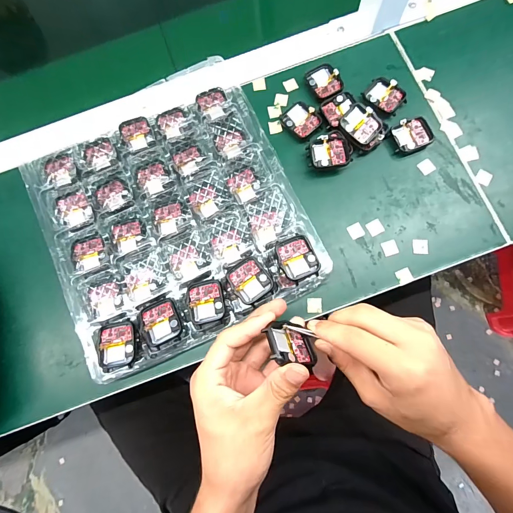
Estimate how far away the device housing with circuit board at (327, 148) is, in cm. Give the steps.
Opposite edges: (307, 150), (352, 150)
Actual size ≈ 5.1 cm
Size in the image = 352 - 307 = 45 px
Focal length ≈ 310 px
Depth = focal length * actual size / size in the image = 310 * 5.1 / 45 = 35.1 cm
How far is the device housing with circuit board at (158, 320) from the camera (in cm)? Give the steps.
Opposite edges: (153, 304), (167, 342)
Actual size ≈ 4.2 cm
Size in the image = sqrt((167 - 153)^2 + (342 - 304)^2) = 40 px
Depth = focal length * actual size / size in the image = 310 * 4.2 / 40 = 32.5 cm
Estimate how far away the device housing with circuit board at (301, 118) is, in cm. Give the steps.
Opposite edges: (289, 131), (314, 108)
Actual size ≈ 4.1 cm
Size in the image = sqrt((314 - 289)^2 + (131 - 108)^2) = 34 px
Depth = focal length * actual size / size in the image = 310 * 4.1 / 34 = 37.4 cm
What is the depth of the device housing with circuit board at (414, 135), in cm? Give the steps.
Opposite edges: (394, 142), (429, 127)
Actual size ≈ 4.5 cm
Size in the image = sqrt((429 - 394)^2 + (142 - 127)^2) = 38 px
Depth = focal length * actual size / size in the image = 310 * 4.5 / 38 = 36.7 cm
